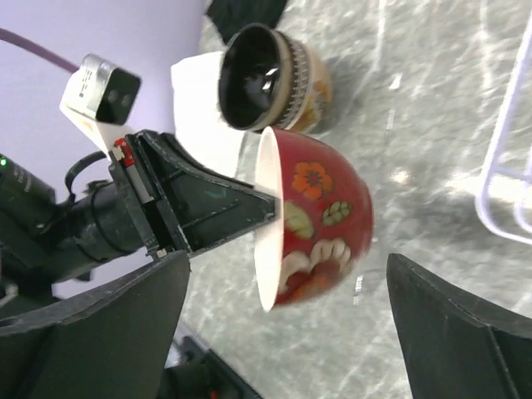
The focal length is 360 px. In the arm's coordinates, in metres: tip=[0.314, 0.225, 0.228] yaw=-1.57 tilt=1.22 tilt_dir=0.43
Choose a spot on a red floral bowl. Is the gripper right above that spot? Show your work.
Red floral bowl: pixel (306, 250)
Where the gripper would land: (494, 265)
Error right in the image: about -0.022 m
Error up in the image: about 0.006 m
Image right, in the arm's axes = (cos(yaw), sin(yaw)) = (cos(-1.57), sin(-1.57)) = (0.001, -1.000)
Image up, in the arm's axes = (-sin(yaw), cos(yaw)) = (1.000, 0.001)
Move = error right * image right + error up * image up = -0.022 * (0.001, -1.000) + 0.006 * (1.000, 0.001) = (0.006, 0.022) m
New position = tip + move = (0.314, 0.225) + (0.006, 0.022) = (0.320, 0.247) m
Distance to move = sqrt(0.006^2 + 0.022^2) = 0.023 m
Lined up (within 0.02 m)? 0.023 >= 0.02, so no
